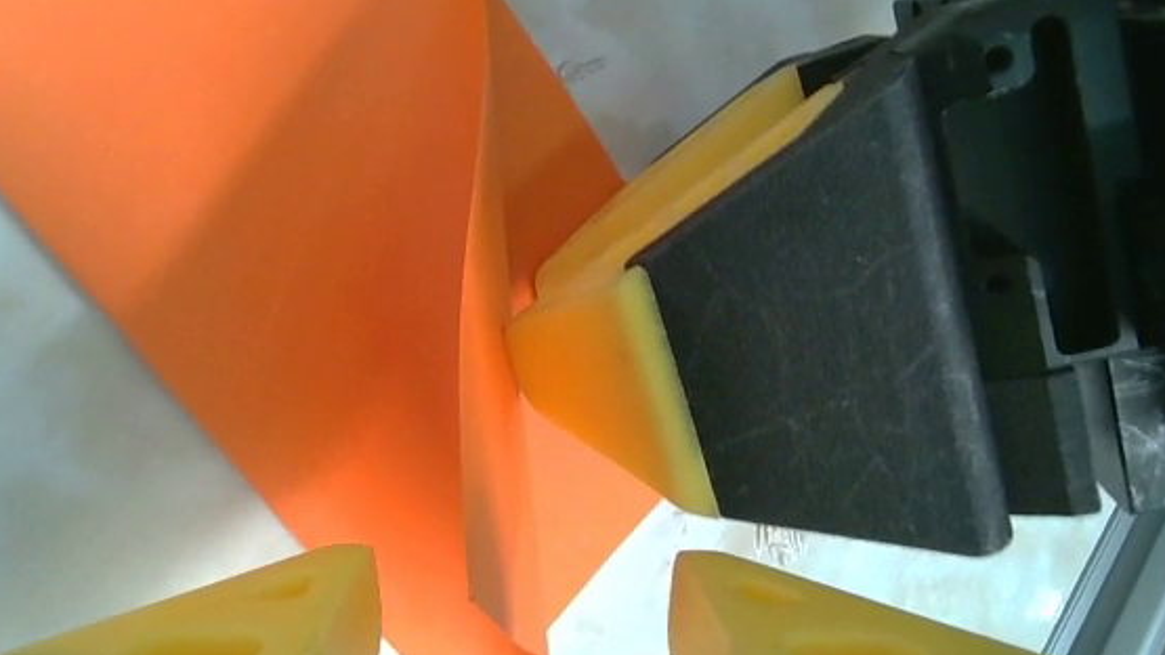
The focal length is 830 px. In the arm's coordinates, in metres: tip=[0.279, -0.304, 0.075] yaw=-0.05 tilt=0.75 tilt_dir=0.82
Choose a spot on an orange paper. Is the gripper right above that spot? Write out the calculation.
Orange paper: at (189, 5)
Where the gripper would land: (349, 505)
Error right in the picture ~ -0.030 m
Error up in the picture ~ 0.085 m
Picture right, in the arm's axes = (cos(yaw), sin(yaw)) = (cos(-0.05), sin(-0.05)) = (0.999, -0.050)
Picture up, in the arm's axes = (-sin(yaw), cos(yaw)) = (0.050, 0.999)
Move = error right * picture right + error up * picture up = -0.030 * (0.999, -0.050) + 0.085 * (0.050, 0.999) = (-0.026, 0.086) m
New position = tip + move = (0.279, -0.304) + (-0.026, 0.086) = (0.253, -0.218) m
Distance to move = sqrt((-0.026)**2 + 0.086**2) = 0.090 m
Lined up (within 0.02 m)? 0.090 >= 0.02, so no
